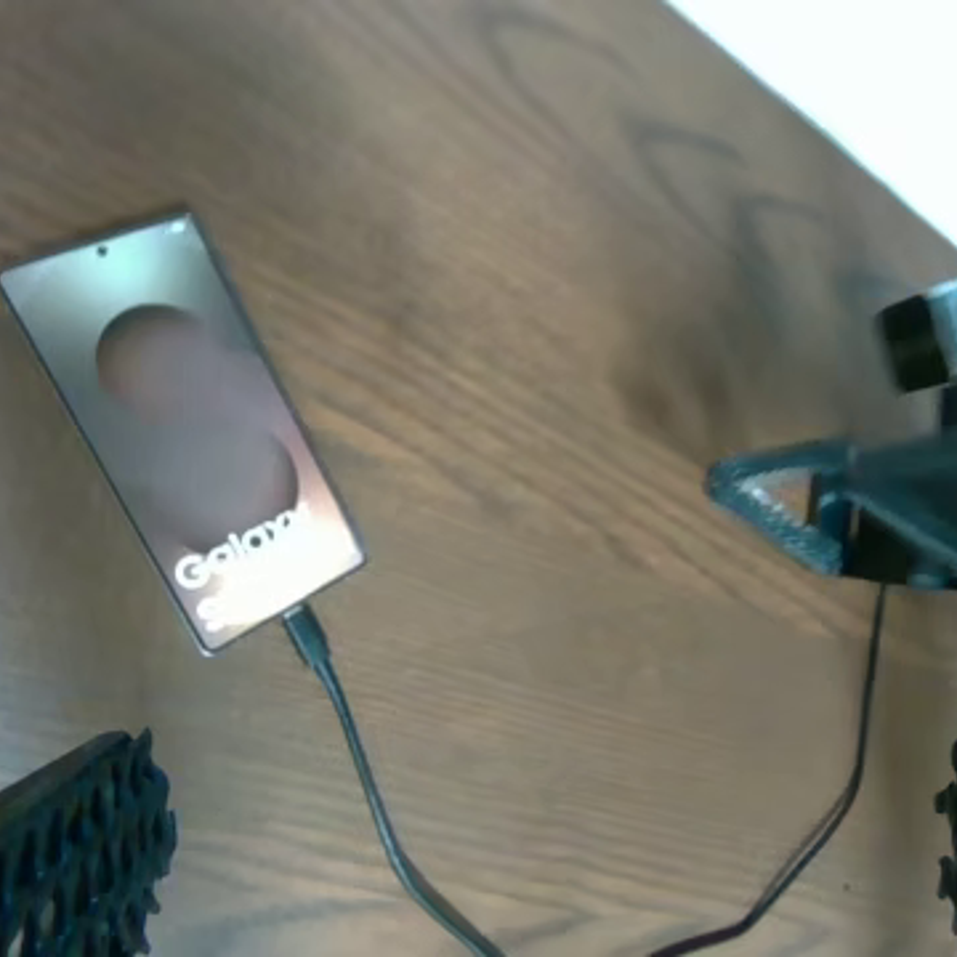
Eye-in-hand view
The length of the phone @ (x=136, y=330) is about 6.4 in.
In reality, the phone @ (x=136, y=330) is 2.9 in wide.
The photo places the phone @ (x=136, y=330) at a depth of 13.1 in.
